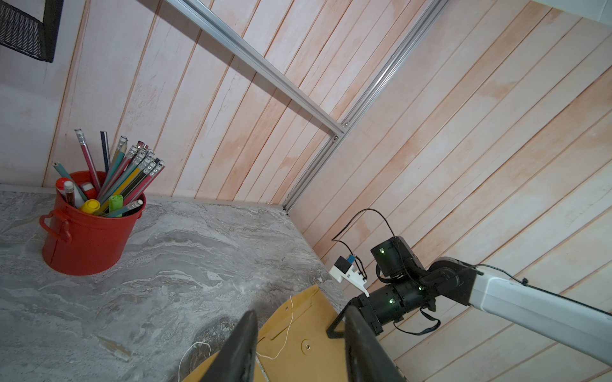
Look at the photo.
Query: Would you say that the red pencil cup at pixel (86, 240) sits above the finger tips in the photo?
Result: Yes
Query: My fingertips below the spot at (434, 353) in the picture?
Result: No
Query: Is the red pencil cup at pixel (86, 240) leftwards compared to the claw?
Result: Yes
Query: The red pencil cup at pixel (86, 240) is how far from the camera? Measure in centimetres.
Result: 28.5 centimetres
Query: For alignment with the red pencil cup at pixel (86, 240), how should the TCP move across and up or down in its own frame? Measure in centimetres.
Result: Left 28.6 centimetres and down 9.1 centimetres
